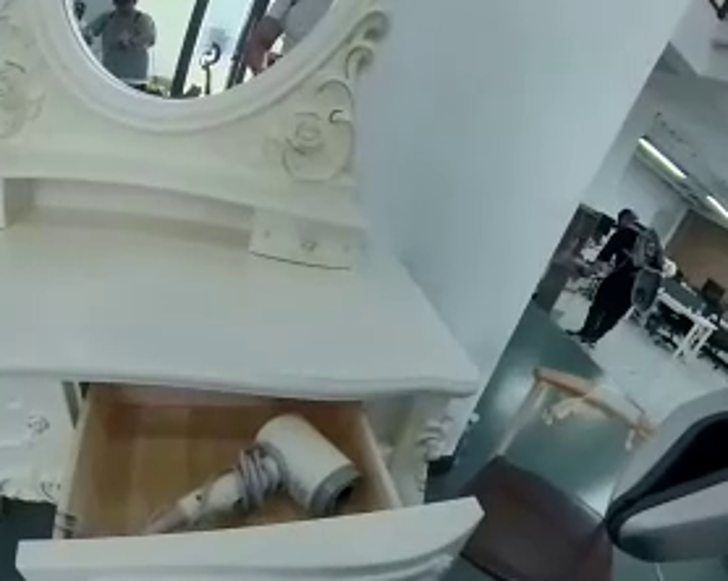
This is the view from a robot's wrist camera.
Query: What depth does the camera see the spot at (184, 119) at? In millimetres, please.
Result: 665 mm
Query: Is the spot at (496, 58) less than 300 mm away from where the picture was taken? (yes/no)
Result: No
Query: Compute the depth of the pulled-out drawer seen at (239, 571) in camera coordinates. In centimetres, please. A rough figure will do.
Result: 26 cm
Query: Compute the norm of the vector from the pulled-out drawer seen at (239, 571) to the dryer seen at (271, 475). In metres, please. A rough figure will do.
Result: 0.15 m
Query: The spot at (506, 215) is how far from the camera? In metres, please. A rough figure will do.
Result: 0.92 m
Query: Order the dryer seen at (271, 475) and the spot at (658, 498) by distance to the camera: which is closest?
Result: The spot at (658, 498)
